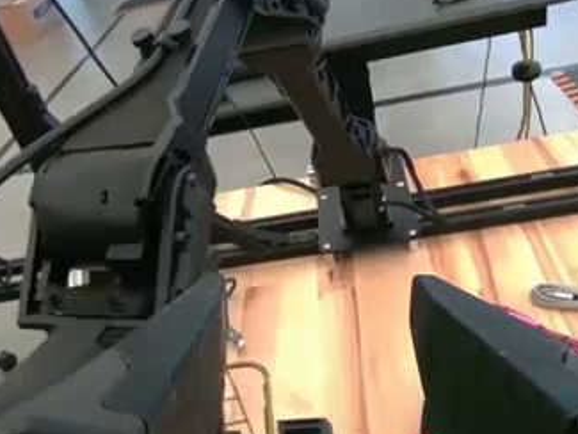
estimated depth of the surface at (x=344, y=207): 743 mm
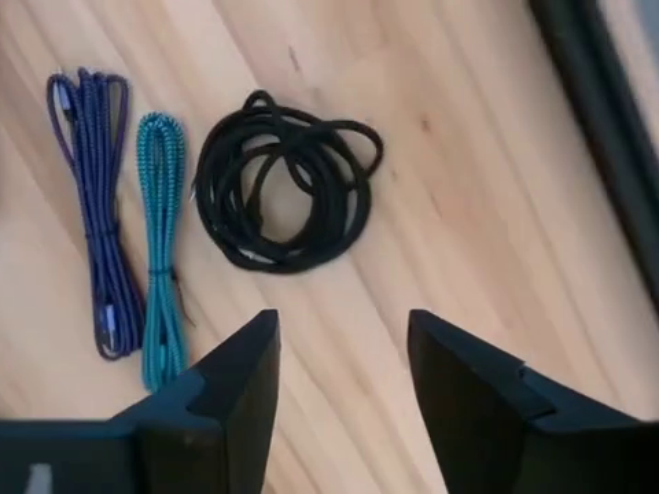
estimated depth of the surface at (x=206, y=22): 229 mm
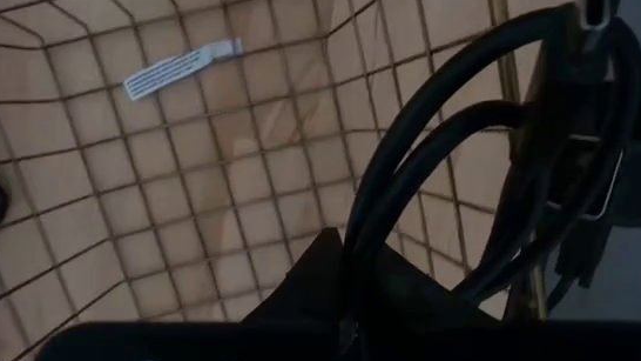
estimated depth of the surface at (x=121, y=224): 232 mm
